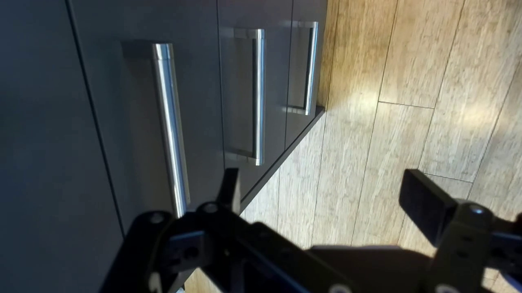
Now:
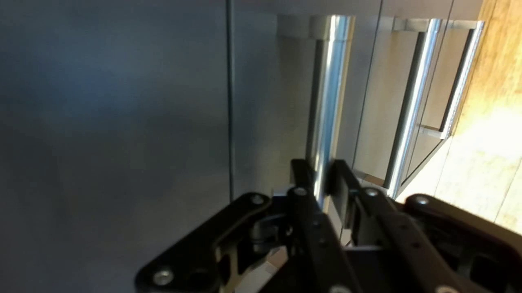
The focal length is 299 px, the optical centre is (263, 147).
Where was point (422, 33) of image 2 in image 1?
[255, 40]
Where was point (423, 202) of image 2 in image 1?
on the gripper
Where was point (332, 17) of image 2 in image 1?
[156, 44]
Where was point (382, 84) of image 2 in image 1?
[236, 79]
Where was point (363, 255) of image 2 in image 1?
on the gripper
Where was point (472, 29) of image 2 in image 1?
[311, 28]
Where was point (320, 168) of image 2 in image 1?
[172, 146]
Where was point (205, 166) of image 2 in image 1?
[81, 155]
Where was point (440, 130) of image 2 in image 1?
[304, 109]
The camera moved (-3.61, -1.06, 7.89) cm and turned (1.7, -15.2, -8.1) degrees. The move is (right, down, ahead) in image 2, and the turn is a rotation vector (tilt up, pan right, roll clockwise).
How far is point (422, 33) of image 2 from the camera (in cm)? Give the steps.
Match in image 1: (255, 40)
Lens distortion: small
Corrected for the turn = (255, 40) rotated by (-1.7, 15.2, 8.1) degrees = (350, 52)
Shift in x = 350 − 422 = -72 px
Pixels from centre = 350 − 263 = 87 px
Depth = (focal length × move right − pixels from centre × move ahead) ÷ shift = (299 × (-3.61) − 87 × 7.89) ÷ (-72) = (-1079.39 − 686.43) ÷ (-72) = -1765.82 ÷ (-72) = 24.5 cm
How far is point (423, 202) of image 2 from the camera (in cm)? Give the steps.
Match in image 1: it moves with the camera, so can't triangulate
Estimated depth ≈ 11.8 cm
